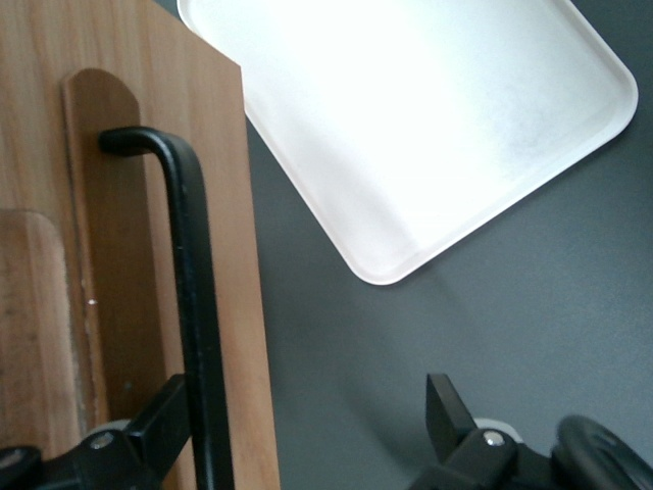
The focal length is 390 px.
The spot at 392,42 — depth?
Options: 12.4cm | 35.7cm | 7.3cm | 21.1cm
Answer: 35.7cm
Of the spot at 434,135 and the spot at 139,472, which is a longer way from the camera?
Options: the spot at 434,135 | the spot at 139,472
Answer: the spot at 434,135
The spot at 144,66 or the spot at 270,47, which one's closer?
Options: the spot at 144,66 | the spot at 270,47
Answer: the spot at 144,66
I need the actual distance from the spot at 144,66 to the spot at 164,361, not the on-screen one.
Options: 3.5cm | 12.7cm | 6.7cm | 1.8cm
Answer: 12.7cm
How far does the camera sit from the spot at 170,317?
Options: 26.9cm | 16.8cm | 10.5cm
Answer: 16.8cm
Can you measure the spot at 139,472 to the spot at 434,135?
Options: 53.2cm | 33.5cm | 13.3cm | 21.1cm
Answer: 33.5cm
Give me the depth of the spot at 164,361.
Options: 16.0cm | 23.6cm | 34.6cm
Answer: 16.0cm
